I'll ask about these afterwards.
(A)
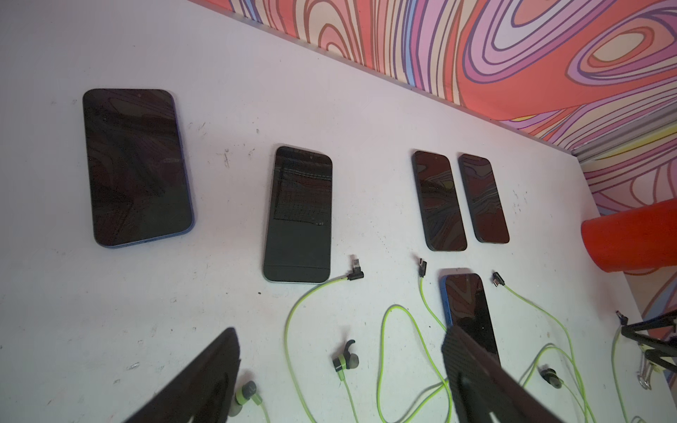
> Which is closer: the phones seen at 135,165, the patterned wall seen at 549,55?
the phones
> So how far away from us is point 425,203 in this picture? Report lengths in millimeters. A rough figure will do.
343 millimeters
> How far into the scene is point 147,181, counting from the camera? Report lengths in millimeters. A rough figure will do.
219 millimeters
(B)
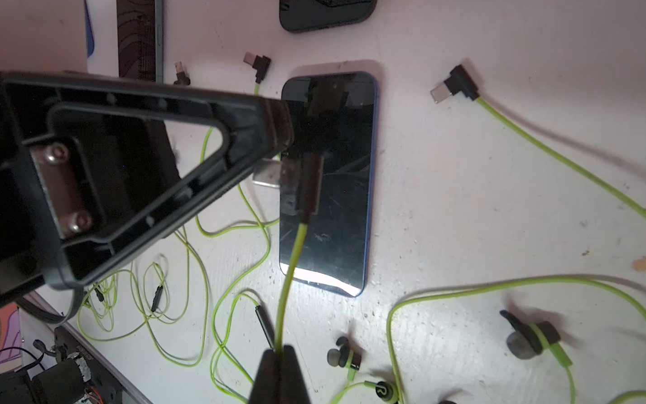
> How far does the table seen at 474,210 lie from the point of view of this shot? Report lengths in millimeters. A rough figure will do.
199 millimeters
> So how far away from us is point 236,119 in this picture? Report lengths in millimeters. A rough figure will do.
92 millimeters
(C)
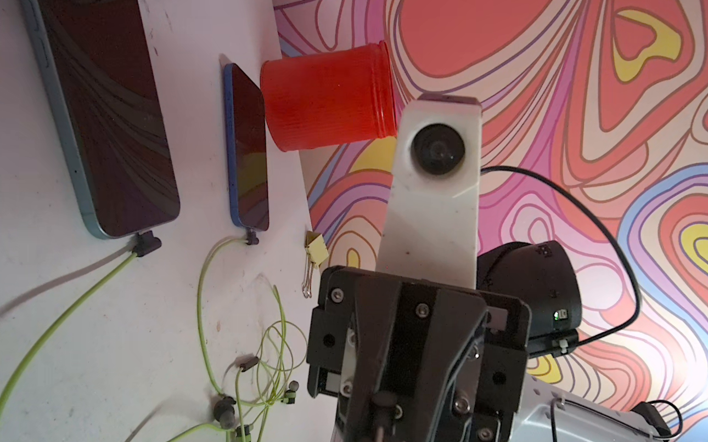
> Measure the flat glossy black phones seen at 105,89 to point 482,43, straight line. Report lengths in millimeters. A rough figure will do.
519 millimeters
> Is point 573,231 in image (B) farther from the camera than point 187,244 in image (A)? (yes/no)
no
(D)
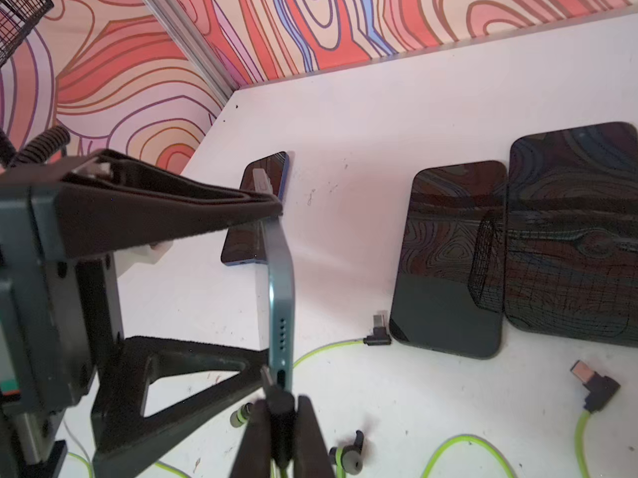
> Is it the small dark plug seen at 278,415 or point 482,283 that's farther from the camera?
point 482,283
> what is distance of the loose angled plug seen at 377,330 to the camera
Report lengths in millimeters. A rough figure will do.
268 millimeters
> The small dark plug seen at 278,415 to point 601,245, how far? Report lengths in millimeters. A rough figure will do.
241 millimeters
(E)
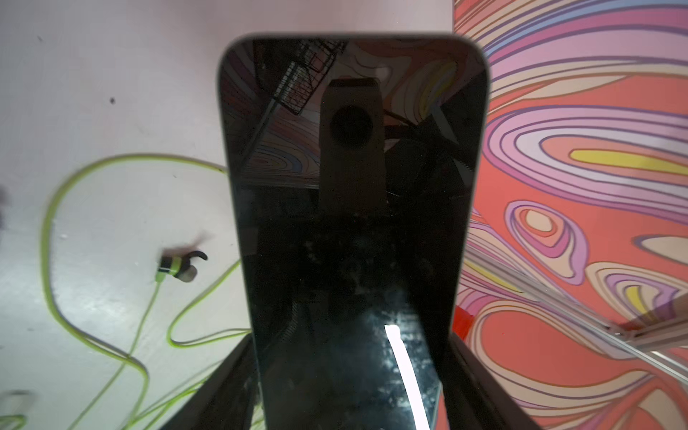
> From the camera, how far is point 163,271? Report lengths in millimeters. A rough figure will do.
170 millimeters
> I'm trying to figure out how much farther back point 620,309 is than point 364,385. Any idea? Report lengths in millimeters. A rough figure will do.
458 millimeters
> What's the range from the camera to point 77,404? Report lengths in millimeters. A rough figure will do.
170 millimeters
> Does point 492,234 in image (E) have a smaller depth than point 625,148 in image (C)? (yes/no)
no
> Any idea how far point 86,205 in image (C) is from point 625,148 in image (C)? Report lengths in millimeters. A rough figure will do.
687 millimeters
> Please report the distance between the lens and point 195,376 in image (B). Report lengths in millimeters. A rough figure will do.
341 millimeters
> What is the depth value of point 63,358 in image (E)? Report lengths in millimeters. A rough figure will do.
154 millimeters
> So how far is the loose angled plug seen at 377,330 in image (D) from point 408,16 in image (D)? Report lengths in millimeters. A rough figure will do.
371 millimeters
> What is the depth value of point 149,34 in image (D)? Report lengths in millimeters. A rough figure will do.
555 millimeters
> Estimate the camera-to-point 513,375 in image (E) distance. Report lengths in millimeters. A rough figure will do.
615 millimeters
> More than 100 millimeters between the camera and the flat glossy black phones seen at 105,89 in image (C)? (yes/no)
yes
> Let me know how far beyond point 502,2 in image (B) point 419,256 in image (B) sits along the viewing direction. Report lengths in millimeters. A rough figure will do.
40 millimeters
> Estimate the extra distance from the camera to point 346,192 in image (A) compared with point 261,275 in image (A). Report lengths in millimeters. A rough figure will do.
70 millimeters
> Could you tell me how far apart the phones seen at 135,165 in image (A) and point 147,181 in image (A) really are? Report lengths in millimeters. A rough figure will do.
18 millimeters
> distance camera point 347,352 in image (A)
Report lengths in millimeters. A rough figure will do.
235 millimeters
